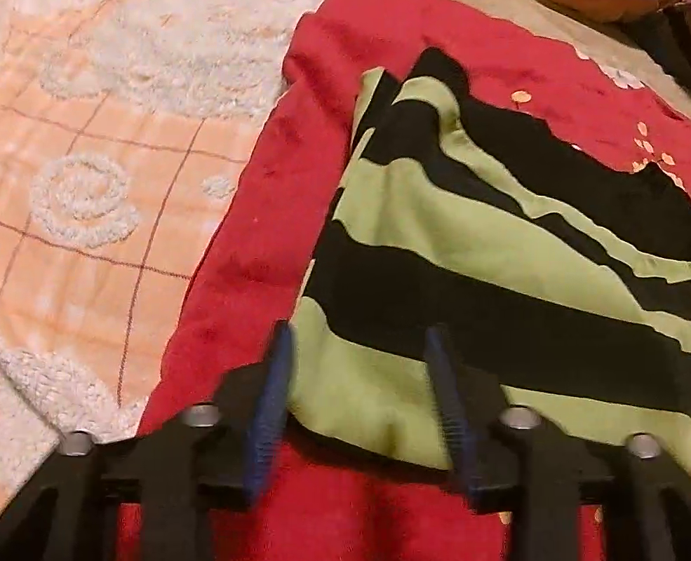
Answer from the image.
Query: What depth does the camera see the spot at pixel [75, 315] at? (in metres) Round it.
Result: 0.17 metres
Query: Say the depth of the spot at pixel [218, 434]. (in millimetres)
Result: 77 millimetres
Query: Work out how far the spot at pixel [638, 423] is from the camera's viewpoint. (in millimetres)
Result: 167 millimetres
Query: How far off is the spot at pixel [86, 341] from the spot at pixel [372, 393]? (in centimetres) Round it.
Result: 13 centimetres
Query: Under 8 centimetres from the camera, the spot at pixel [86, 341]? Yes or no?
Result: No
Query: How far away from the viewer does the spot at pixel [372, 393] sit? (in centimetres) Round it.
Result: 16 centimetres
